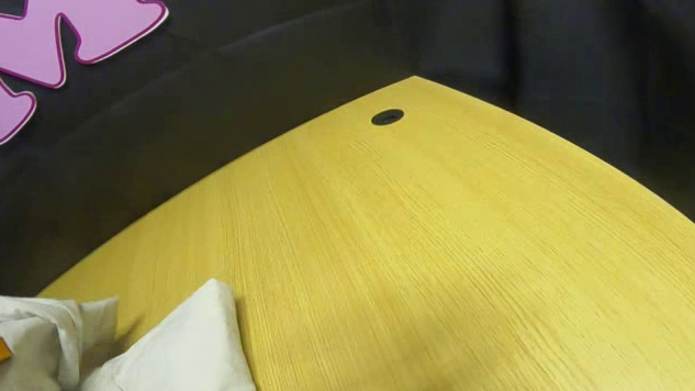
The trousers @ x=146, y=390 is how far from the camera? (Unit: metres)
Close to 0.258 m.
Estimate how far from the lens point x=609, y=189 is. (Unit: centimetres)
Estimated at 31.5 cm.
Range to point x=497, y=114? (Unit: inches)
About 20.0 in from the camera.
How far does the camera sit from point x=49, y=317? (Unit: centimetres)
It's 21.4 cm away.
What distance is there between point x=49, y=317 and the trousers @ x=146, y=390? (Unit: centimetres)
Around 13.0 cm, point to point.
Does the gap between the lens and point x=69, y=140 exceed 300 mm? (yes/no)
yes
